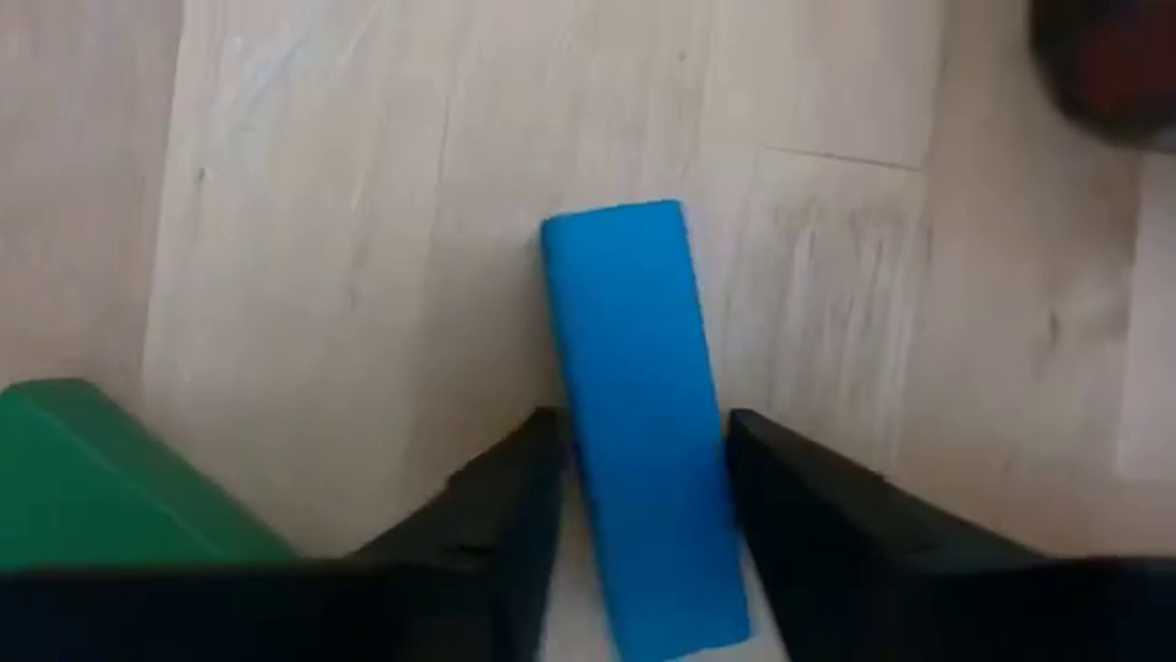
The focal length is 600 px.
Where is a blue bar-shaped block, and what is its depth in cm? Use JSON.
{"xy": [627, 313], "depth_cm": 9.3}
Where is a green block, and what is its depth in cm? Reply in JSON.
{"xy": [107, 502], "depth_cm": 8.8}
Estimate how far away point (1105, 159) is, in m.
0.119
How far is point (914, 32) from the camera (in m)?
0.114
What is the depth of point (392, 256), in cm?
10.4
